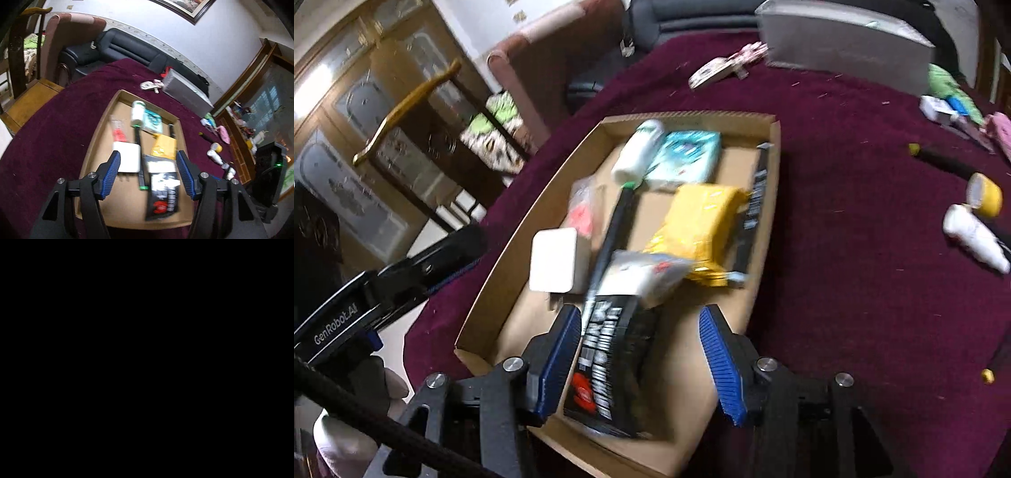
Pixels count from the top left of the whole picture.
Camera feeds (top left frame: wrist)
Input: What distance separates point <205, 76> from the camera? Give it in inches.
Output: 60.8 in from the camera.
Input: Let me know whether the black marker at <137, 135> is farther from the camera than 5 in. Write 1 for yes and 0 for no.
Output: 1
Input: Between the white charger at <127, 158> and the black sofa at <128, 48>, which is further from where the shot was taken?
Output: It would be the black sofa.
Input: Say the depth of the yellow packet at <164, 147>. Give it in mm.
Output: Maybe 250 mm.
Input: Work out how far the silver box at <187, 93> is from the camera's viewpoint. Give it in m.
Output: Somewhere near 0.507 m.
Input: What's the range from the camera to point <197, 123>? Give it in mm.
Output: The camera is 515 mm from point <197, 123>.
